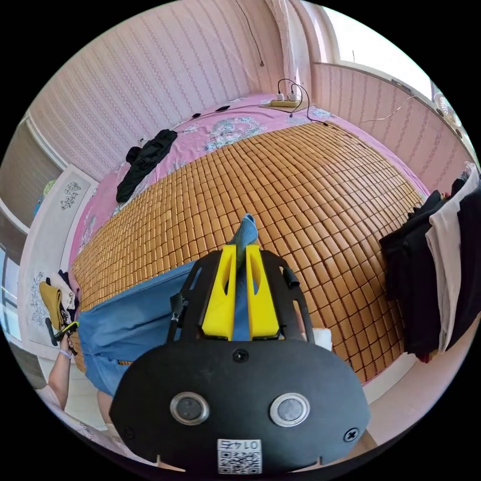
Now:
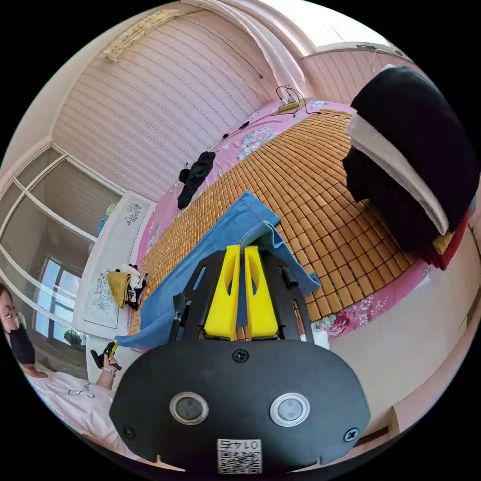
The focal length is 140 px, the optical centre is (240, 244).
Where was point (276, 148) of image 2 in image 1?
[264, 150]
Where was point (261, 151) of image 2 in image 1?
[242, 147]
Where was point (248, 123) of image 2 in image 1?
[228, 107]
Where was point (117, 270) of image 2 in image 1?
[48, 281]
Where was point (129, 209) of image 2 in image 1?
[66, 189]
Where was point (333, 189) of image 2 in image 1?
[349, 251]
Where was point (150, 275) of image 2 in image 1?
[81, 289]
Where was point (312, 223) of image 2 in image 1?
[317, 303]
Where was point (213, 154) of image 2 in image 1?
[174, 134]
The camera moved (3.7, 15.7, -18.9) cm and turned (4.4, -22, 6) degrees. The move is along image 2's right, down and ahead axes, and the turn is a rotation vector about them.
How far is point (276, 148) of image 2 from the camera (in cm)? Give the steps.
Same point in image 1: (264, 150)
Lens distortion: too large to triangulate
Estimated depth ≈ 58.3 cm
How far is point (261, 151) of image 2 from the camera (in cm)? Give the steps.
Same point in image 1: (242, 147)
Lens distortion: too large to triangulate
Estimated depth ≈ 65.3 cm
